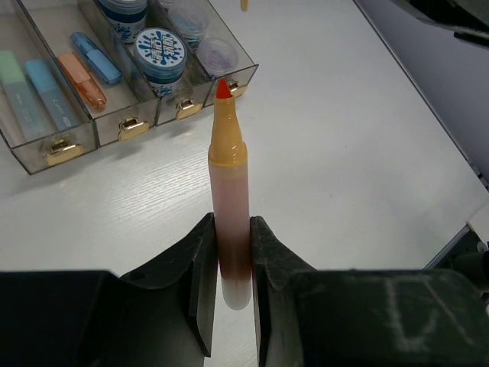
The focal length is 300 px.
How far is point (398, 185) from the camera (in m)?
0.536
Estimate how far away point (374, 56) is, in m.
0.651
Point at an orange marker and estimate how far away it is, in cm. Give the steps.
Pixel: (79, 76)
Edges: (64, 53), (101, 108)
Size in the image = sqrt((101 - 64)^2 + (108 - 53)^2) = 66 px
Real size ≈ 8.6 cm
Distance = focal length * real size / size in the image = 300 * 8.6 / 66 = 39.1 cm
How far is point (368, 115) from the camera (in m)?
0.575
